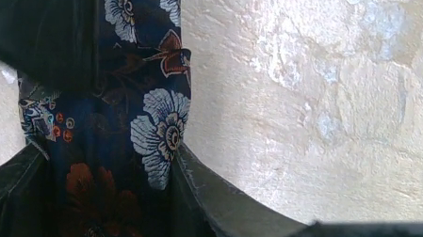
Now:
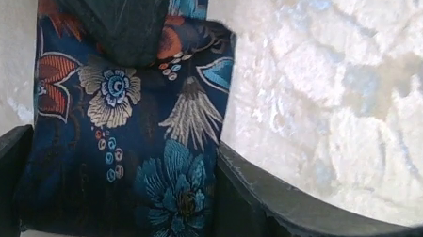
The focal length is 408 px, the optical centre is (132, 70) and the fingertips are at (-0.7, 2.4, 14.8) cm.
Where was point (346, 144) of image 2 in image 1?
[358, 92]
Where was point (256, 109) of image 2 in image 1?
[254, 58]
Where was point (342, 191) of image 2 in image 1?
[349, 142]
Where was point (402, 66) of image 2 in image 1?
out of view
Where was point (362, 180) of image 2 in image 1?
[374, 130]
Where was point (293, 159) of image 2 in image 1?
[295, 110]
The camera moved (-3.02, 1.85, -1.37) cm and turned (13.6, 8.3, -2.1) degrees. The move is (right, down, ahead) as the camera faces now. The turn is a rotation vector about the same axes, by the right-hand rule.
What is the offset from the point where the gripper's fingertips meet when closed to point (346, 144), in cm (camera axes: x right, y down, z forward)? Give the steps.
In image 1: (358, 92)
Lens distortion: small
Without the rotation = (358, 92) rotated by (-13.6, -8.3, 2.1) degrees = (291, 195)
Shift in x = 291 - 346 = -55 px
Pixels from centre = 291 - 132 = 159 px
Depth = (focal length · move right - pixels from centre · move ahead) / shift = (408 · (-3.02) - 159 · (-1.37)) / (-55) = (-1232.16 - (-217.83)) / (-55) = -1014.33 / (-55) = 18.4 cm
Right of the camera = (x - centre x) · depth / focal length = (346 - 132) · 18.4 / 408 = 9.7 cm
Down from the camera = (y - centre y) · depth / focal length = (144 - 70) · 18.4 / 408 = 3.3 cm
From the fingertips = (right, down, depth) - fingertips = (9.7, 3.3, 18.4) - (-0.7, 2.4, 14.8) = (10.4, 0.9, 3.6) cm
Would closing now pinch that exact spot? no
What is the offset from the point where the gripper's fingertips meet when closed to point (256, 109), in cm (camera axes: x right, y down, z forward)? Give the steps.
In image 1: (254, 58)
Lens distortion: small
Without the rotation = (254, 58) rotated by (-13.6, -8.3, 2.1) degrees = (192, 158)
Shift in x = 192 - 256 = -64 px
Pixels from centre = 192 - 132 = 60 px
Depth = (focal length · move right - pixels from centre · move ahead) / shift = (408 · (-3.02) - 60 · (-1.37)) / (-64) = (-1232.16 - (-82.2)) / (-64) = -1149.96 / (-64) = 18.0 cm
Right of the camera = (x - centre x) · depth / focal length = (256 - 132) · 18.0 / 408 = 5.5 cm
Down from the camera = (y - centre y) · depth / focal length = (109 - 70) · 18.0 / 408 = 1.7 cm
From the fingertips = (right, down, depth) - fingertips = (5.5, 1.7, 18.0) - (-0.7, 2.4, 14.8) = (6.2, -0.7, 3.2) cm
Would closing now pinch that exact spot? no
